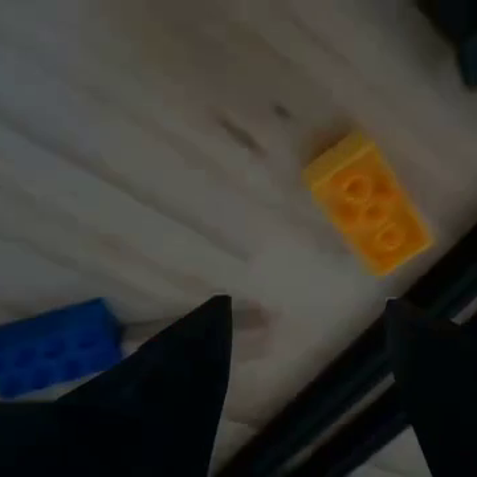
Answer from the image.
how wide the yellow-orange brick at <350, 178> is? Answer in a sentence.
The yellow-orange brick at <350, 178> measures 3.2 cm across.
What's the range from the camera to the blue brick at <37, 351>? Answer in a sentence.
The camera sees the blue brick at <37, 351> at a depth of 21.0 cm.
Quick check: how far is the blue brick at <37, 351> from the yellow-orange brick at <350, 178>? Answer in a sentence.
The Euclidean distance from the blue brick at <37, 351> to the yellow-orange brick at <350, 178> measures 17.1 cm.
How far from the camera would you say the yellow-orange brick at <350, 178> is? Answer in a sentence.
The z-distance from the camera to the yellow-orange brick at <350, 178> is 18.5 cm.
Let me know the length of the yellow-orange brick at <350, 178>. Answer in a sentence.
The length of the yellow-orange brick at <350, 178> is about 6.6 cm.
